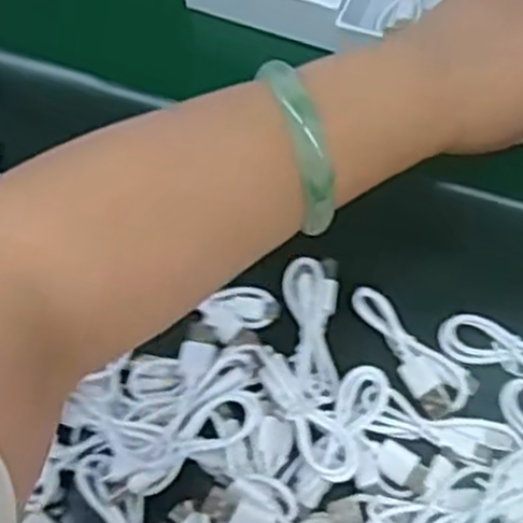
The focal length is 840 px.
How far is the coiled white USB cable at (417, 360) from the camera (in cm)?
38.7
